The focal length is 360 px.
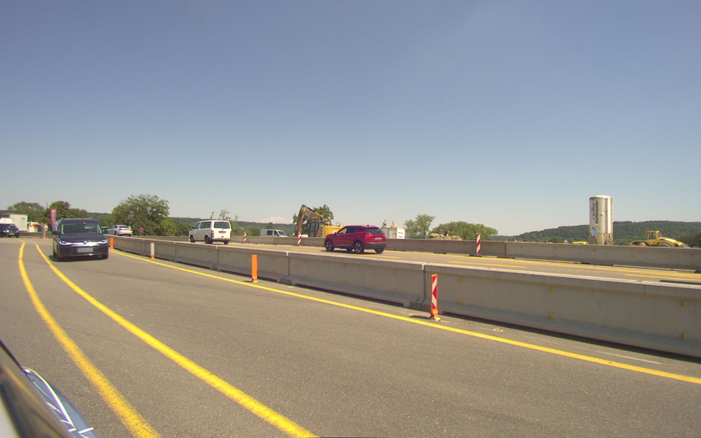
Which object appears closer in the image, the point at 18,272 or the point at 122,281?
the point at 122,281

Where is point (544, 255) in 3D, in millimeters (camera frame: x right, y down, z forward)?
(9021, 1651, 16434)

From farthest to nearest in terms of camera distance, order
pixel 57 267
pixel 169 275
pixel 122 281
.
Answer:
1. pixel 57 267
2. pixel 169 275
3. pixel 122 281

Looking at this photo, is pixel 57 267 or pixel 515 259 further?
pixel 515 259

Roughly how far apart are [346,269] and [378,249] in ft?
36.5

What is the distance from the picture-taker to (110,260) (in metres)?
16.1

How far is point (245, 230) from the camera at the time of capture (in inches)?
1593

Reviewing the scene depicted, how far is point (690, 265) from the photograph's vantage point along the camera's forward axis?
41.6 feet

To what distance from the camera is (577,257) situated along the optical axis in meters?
15.4

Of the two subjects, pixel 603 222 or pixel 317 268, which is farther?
pixel 603 222

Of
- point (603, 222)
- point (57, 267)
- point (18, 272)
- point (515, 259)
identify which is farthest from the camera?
point (603, 222)

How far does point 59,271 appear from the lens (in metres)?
12.1

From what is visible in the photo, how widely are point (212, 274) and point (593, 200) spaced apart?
56414 mm

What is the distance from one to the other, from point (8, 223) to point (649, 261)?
3181 inches

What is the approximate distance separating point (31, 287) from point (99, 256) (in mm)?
9288

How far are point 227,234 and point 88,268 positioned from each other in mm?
16459

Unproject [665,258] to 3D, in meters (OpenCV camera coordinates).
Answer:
(11.64, 1.46, 13.22)

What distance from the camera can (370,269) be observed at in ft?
23.7

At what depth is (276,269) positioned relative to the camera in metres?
9.57

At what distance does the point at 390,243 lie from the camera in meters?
19.1

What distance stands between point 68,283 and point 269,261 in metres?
5.21

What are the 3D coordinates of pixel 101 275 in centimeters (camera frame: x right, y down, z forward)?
(-740, 170, 1106)

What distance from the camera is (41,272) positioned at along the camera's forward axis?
38.8ft
